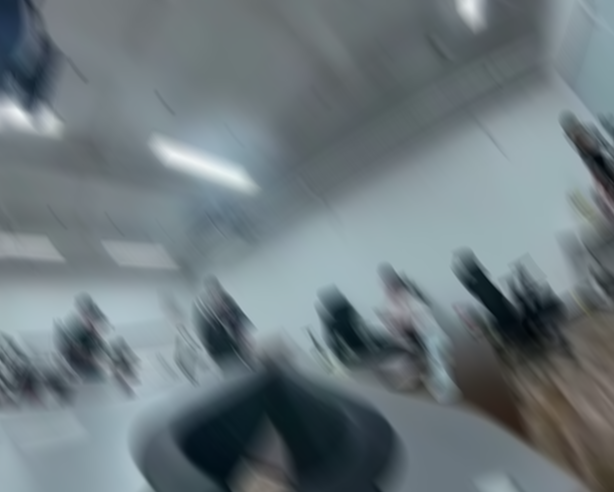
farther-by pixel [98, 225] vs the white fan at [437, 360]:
2.43 m
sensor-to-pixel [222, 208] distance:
3.18 m
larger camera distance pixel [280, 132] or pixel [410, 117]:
Pixel [280, 132]
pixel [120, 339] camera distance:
3.37 m
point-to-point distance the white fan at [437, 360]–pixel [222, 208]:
3.28 m
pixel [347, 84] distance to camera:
2.73 m
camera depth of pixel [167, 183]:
2.98 m
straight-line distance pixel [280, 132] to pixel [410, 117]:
1.87 m
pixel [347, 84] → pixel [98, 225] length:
4.91 m
